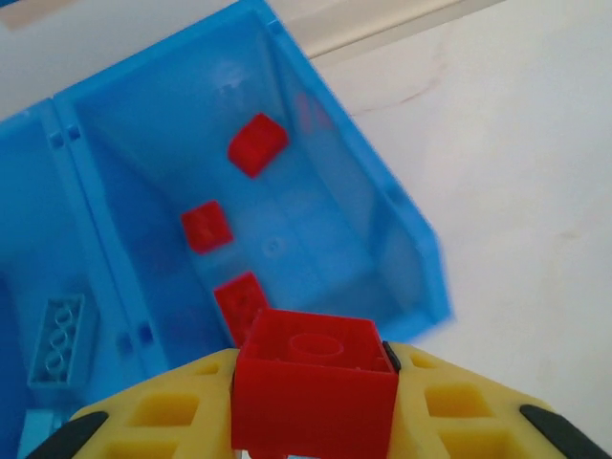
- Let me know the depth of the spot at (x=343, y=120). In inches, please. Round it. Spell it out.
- eight inches
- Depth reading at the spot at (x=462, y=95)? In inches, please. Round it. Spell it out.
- thirteen inches
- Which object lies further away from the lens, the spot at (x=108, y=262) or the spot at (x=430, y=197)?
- the spot at (x=430, y=197)
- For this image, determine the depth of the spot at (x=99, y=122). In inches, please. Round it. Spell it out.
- ten inches
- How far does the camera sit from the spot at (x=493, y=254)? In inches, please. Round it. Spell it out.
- eleven inches
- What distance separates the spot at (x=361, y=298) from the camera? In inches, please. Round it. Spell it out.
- eleven inches
